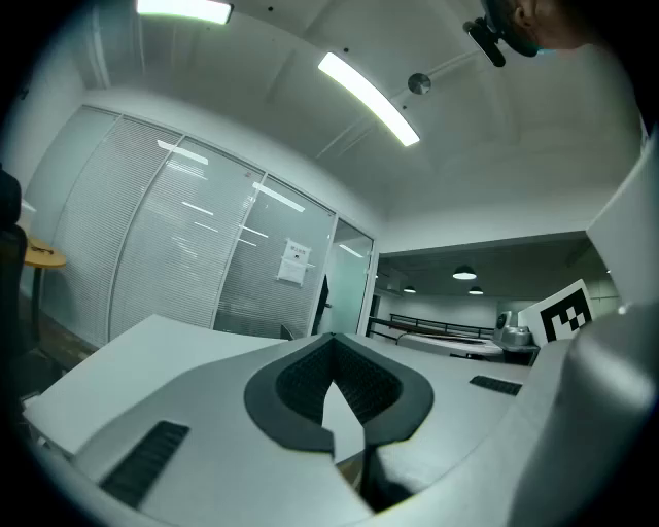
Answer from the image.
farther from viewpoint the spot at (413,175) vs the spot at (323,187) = the spot at (413,175)
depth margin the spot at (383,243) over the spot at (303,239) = 94 centimeters
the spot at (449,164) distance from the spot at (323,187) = 223 centimeters
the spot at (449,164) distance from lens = 204 centimeters
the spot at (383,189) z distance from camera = 310 centimeters
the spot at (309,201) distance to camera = 202 centimeters
